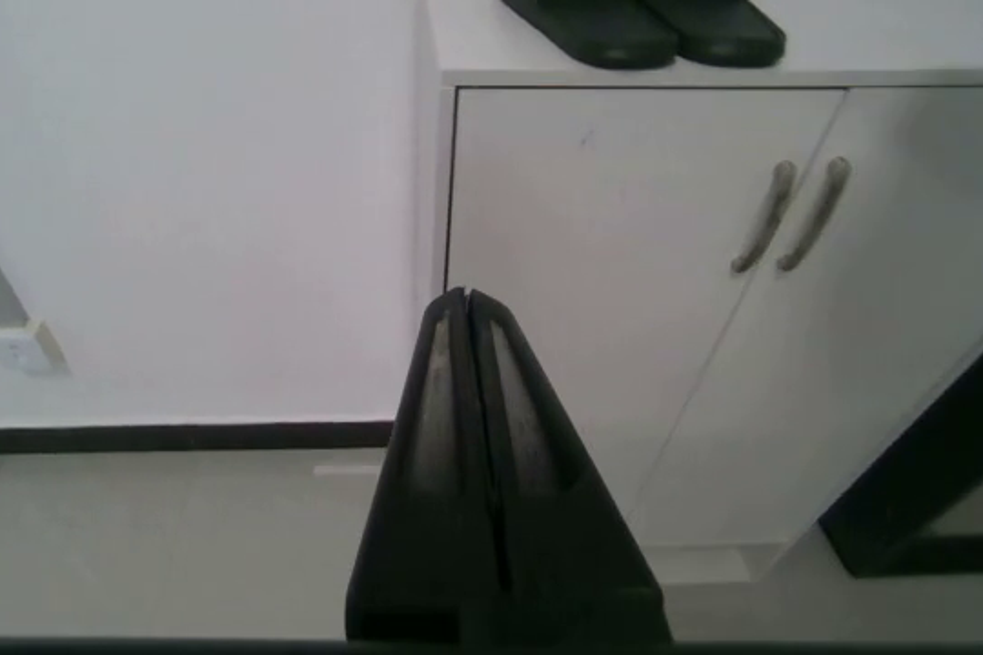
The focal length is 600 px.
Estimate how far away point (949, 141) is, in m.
0.37
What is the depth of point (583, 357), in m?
0.48
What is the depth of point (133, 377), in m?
0.84
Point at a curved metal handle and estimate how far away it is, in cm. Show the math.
Location: (840, 170)
Endpoints: (788, 270), (845, 160)
Apparent size = sqrt((845 - 788)**2 + (270 - 160)**2) = 124 px
Physical size ~ 8.2 cm
Depth = focal length * physical size / apparent size = 600 * 8.2 / 124 = 39.7 cm
